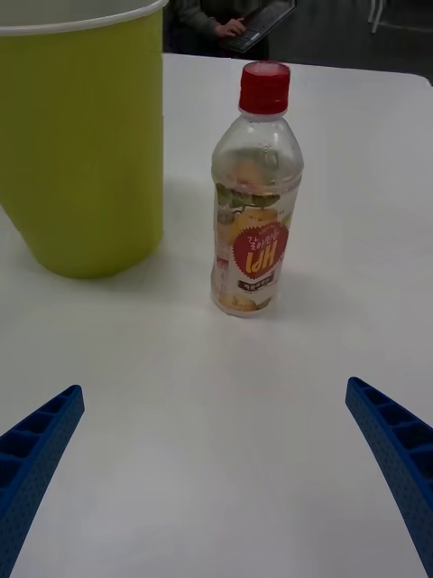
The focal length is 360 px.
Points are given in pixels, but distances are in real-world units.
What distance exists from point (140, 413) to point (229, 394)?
0.073 meters

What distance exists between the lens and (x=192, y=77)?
791mm

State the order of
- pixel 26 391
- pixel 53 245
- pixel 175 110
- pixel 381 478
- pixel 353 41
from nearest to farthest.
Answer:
pixel 381 478
pixel 26 391
pixel 53 245
pixel 175 110
pixel 353 41

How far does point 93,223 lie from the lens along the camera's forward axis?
1.060 feet

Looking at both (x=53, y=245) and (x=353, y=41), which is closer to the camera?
(x=53, y=245)

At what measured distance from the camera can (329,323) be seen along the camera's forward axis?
34.1 cm

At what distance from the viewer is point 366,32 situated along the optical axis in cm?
291.4

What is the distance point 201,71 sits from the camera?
81.5cm

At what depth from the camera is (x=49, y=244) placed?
0.340 m

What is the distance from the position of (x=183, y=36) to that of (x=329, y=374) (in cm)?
211.8

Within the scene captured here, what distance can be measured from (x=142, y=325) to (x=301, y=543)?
8.33 inches

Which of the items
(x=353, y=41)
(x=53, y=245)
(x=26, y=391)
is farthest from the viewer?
(x=353, y=41)

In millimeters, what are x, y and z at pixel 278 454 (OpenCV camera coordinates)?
(48, 120, 259)

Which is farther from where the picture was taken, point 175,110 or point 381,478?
point 175,110

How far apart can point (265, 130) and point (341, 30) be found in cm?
345.0

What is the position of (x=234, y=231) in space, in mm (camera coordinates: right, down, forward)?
(17, -47, 278)

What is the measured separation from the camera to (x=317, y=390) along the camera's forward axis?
294mm

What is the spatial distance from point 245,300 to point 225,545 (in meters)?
0.188

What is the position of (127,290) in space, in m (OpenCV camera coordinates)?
(-0.088, -0.001, 0.370)

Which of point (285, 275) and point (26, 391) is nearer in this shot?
point (26, 391)

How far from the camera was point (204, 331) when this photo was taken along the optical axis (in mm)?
335

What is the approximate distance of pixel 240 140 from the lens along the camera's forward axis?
9.20 inches

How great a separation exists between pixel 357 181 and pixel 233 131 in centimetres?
33.7
